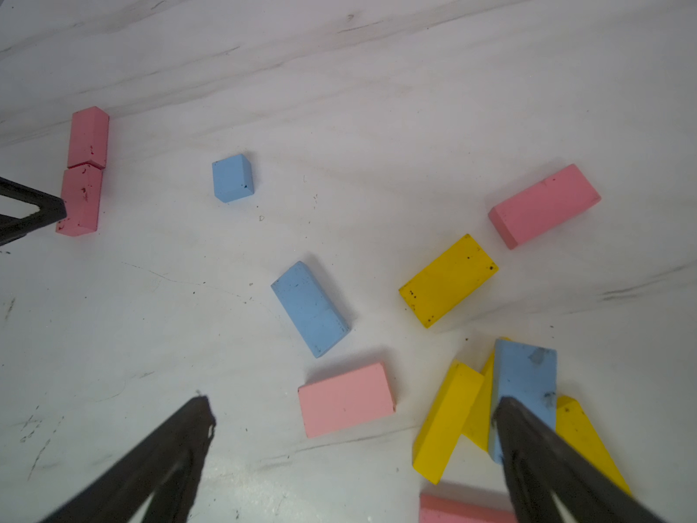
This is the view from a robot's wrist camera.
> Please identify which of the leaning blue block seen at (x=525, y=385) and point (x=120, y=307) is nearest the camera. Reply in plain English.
That's the leaning blue block seen at (x=525, y=385).
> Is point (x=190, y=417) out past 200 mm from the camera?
no
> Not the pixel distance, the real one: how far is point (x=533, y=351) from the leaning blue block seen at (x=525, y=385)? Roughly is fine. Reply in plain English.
Best guess: 18 mm.
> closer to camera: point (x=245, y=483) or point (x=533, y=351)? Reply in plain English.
The closer one is point (x=533, y=351).
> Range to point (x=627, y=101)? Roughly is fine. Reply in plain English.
The camera is 214 mm from point (x=627, y=101).
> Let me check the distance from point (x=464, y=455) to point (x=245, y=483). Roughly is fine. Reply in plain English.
Roughly 149 mm.
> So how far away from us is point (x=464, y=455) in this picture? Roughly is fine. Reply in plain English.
Estimated at 188 mm.
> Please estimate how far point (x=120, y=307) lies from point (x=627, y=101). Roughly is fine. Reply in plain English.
I get 436 mm.
